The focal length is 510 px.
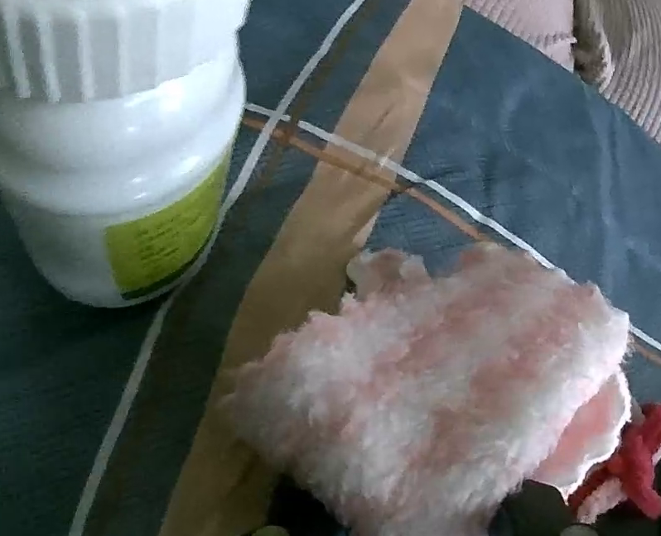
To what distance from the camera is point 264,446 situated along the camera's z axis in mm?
92

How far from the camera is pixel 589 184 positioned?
0.662 feet

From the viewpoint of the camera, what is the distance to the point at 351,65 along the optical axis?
0.185 m

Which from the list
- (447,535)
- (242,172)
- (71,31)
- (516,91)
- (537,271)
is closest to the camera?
(71,31)

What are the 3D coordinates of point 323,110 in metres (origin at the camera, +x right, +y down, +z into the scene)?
(-0.004, -0.055, 0.171)

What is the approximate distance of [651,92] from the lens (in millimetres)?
317

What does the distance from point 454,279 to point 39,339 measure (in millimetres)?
106

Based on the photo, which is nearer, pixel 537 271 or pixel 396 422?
pixel 396 422

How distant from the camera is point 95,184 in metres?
0.079

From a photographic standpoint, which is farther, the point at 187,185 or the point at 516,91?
the point at 516,91

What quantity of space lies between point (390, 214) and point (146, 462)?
4.03 inches

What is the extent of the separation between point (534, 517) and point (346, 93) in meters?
0.151

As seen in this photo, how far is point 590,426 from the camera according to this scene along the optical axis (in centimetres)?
10.2

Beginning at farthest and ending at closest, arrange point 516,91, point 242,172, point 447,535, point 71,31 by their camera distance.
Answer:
point 516,91
point 242,172
point 447,535
point 71,31

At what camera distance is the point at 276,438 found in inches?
3.58

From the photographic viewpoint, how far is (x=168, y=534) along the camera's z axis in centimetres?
10.7

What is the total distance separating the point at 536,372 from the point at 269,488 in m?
0.071

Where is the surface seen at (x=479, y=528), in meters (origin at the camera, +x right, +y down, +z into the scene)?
(0.027, 0.050, 0.084)

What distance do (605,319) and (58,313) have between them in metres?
0.137

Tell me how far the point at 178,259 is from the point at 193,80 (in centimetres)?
5.3

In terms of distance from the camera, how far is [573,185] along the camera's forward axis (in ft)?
0.645

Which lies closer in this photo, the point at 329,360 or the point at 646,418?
the point at 329,360

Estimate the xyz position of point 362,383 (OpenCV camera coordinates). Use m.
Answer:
(0.006, 0.022, 0.093)
